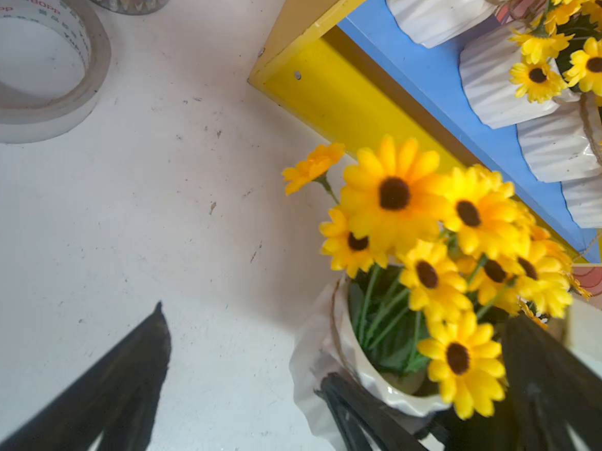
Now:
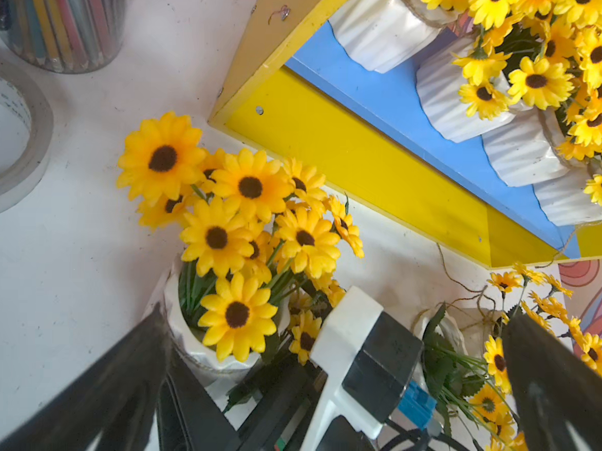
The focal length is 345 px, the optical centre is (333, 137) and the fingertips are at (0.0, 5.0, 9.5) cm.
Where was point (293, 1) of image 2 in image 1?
out of view
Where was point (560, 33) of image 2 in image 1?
out of view
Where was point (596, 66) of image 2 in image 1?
out of view
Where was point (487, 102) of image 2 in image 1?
[539, 84]
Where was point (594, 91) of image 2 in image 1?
out of view
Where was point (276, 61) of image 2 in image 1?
[328, 21]
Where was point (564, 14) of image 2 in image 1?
out of view
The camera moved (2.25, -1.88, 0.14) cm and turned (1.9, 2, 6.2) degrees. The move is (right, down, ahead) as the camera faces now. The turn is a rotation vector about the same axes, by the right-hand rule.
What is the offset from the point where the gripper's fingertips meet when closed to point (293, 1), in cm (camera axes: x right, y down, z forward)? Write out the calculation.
Match in image 1: out of view, so can't triangulate
Depth by eye ≈ 27.2 cm
Right of the camera ≈ -3.2 cm
Down from the camera ≈ -10.1 cm
From the fingertips = (right, down, depth) - fingertips = (-3.2, -10.1, 27.2) - (0.0, 5.0, 9.5) = (-3.2, -15.1, 17.7) cm
Would the fingertips close on that exact spot? no
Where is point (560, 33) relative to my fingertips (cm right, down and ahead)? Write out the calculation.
Match in image 1: out of view, so can't triangulate
Depth by eye ≈ 24.3 cm
Right of the camera ≈ 16.0 cm
Down from the camera ≈ -6.9 cm
From the fingertips = (right, down, depth) - fingertips = (16.0, -6.9, 24.3) - (0.0, 5.0, 9.5) = (16.0, -11.9, 14.8) cm
Would the fingertips close on that exact spot? no
